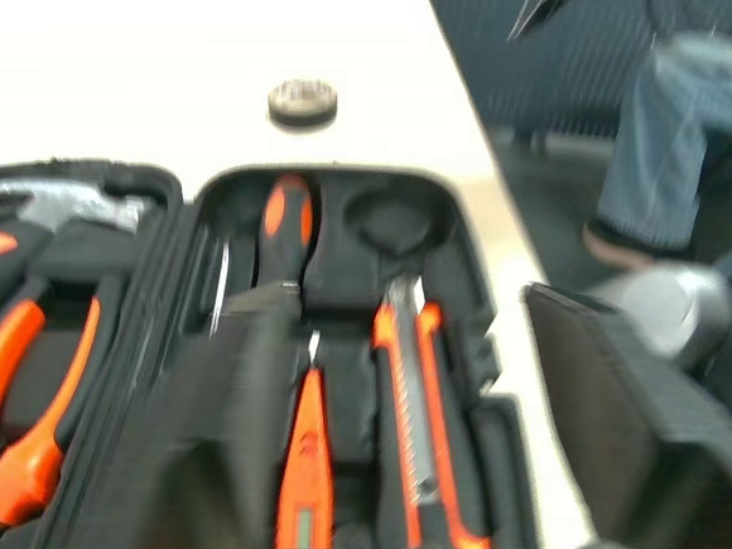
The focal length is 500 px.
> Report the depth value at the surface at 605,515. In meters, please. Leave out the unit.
0.072
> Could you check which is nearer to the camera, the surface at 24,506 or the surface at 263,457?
surface at 263,457
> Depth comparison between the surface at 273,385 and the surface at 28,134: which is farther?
surface at 28,134
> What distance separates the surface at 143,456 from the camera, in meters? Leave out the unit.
0.068
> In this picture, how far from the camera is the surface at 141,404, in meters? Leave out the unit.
0.183
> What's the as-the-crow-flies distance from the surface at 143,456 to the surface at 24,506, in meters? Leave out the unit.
0.135
